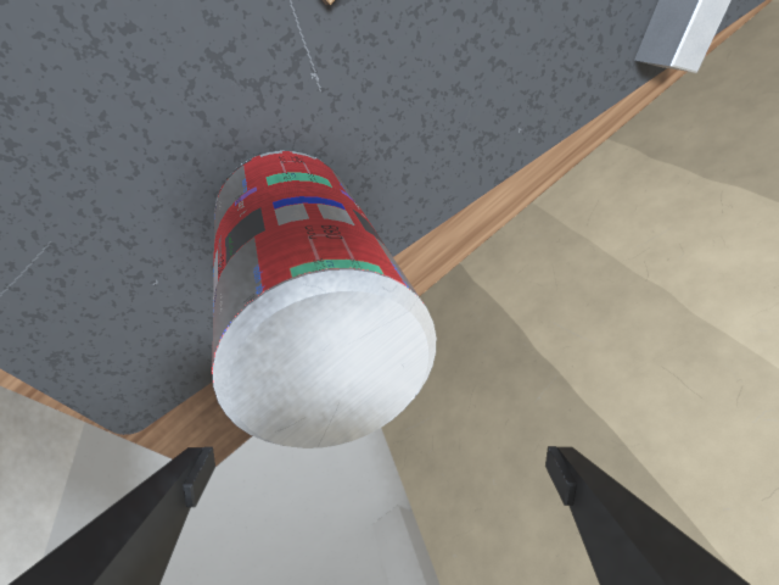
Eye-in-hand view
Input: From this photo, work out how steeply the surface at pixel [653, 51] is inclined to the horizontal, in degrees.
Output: approximately 90 deg
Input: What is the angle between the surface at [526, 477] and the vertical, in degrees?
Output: approximately 0 deg
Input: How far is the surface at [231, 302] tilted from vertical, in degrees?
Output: approximately 0 deg
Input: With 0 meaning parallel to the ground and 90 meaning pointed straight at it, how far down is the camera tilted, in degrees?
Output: approximately 54 deg
